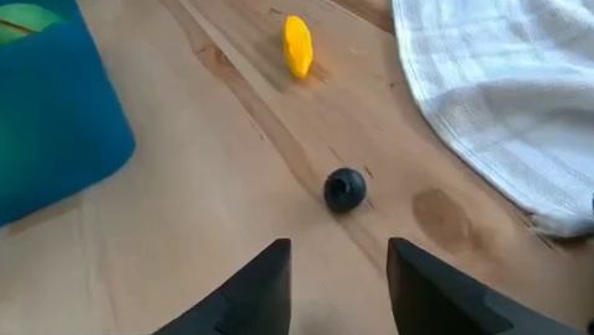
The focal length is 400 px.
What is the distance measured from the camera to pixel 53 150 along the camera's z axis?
16.1cm

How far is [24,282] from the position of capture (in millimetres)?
148

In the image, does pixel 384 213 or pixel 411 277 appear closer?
pixel 411 277

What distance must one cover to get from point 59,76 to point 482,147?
6.29 inches

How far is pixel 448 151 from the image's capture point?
160 mm

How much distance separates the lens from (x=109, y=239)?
0.515 ft

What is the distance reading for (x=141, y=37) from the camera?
0.30 metres

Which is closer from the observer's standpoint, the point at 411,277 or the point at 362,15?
the point at 411,277

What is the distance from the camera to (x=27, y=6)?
0.775ft

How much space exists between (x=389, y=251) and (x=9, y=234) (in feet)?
0.53

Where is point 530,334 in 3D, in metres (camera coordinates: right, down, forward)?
(0.034, 0.024, 0.056)

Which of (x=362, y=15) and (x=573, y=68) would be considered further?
(x=362, y=15)

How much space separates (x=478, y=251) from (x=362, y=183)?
4.4 cm

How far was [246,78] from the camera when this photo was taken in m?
0.23

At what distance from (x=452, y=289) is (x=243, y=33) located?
0.24m

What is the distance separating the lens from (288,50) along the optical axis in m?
0.23

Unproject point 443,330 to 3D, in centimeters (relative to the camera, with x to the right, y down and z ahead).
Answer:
(2.6, 2.9, 6.9)

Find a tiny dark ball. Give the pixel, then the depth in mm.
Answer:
(346, 189), 140 mm
